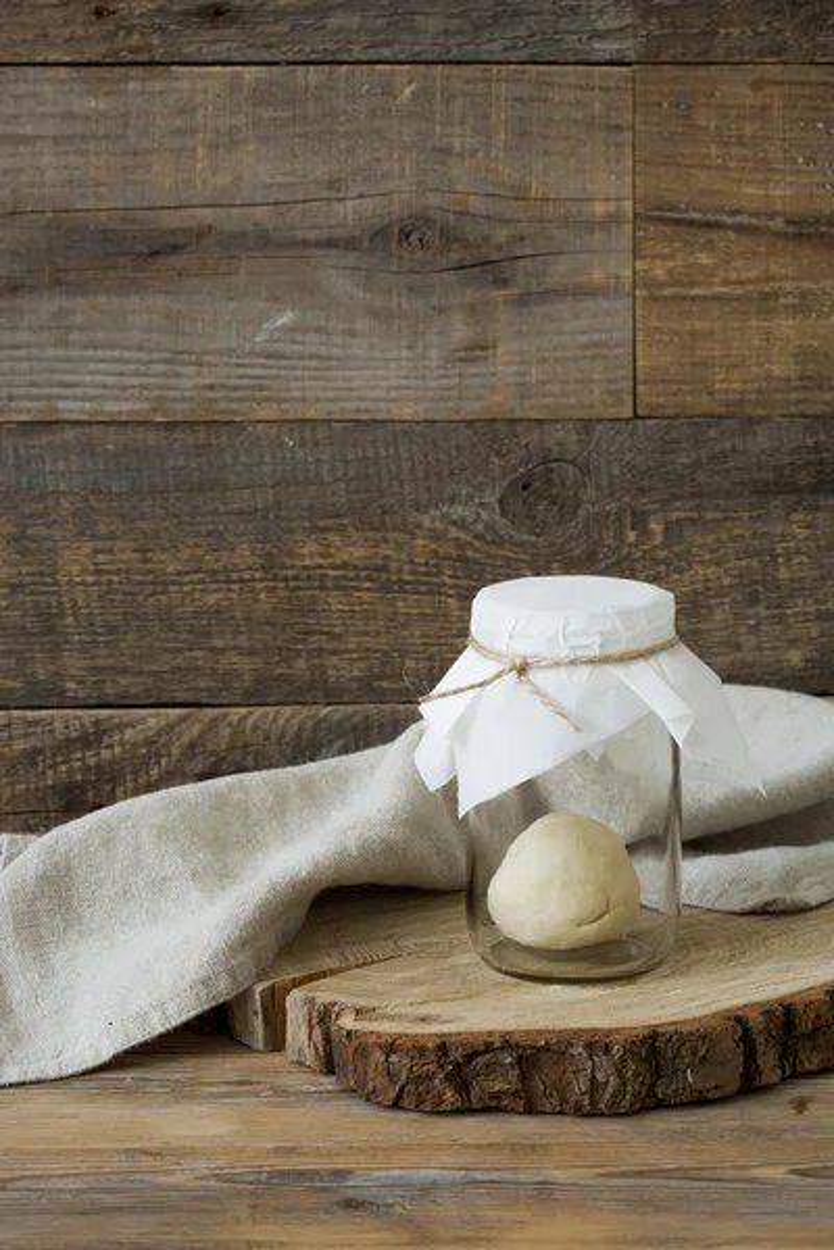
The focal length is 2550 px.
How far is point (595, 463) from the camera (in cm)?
128.7
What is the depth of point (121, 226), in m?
1.264
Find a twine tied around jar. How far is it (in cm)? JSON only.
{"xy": [545, 663], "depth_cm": 104.5}
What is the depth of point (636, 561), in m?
1.295
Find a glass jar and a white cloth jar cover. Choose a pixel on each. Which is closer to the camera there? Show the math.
Glass jar: pixel (574, 769), depth: about 116.0 cm
White cloth jar cover: pixel (578, 690), depth: about 104.2 cm
Comparison: 104.2 < 116.0
Closer: white cloth jar cover
